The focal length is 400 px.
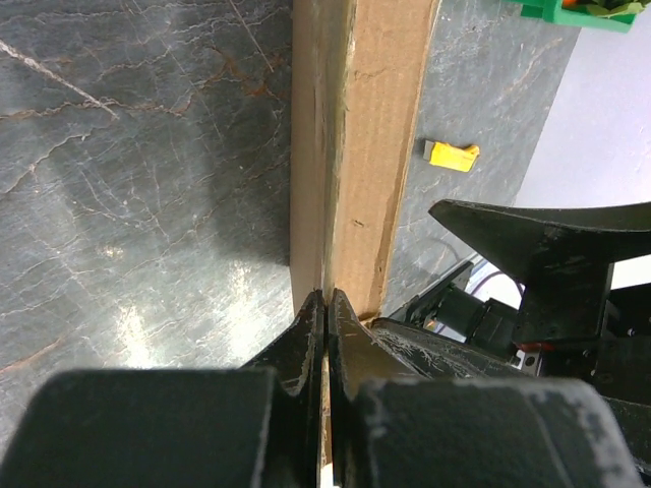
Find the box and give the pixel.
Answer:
(371, 133)

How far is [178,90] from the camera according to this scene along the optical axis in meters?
0.19

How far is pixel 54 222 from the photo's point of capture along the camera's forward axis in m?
0.17

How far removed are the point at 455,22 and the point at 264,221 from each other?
0.790ft

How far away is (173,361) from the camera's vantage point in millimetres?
264

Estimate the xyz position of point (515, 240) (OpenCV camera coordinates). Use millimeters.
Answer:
(98, -2, 211)

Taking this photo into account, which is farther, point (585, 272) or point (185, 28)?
point (585, 272)

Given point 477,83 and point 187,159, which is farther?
point 477,83

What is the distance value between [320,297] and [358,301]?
40mm

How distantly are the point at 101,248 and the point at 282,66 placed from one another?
13.8cm

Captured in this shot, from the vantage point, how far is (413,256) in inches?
19.62

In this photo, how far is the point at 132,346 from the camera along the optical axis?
9.22 inches

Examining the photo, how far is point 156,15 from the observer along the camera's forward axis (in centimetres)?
16.7

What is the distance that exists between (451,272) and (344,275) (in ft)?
1.73

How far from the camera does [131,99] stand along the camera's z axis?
6.87 inches

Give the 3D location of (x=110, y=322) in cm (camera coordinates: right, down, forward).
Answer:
(-12.1, 4.3, 21.6)

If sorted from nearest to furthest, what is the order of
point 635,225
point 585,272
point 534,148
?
1. point 635,225
2. point 585,272
3. point 534,148

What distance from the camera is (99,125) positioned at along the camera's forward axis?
169mm
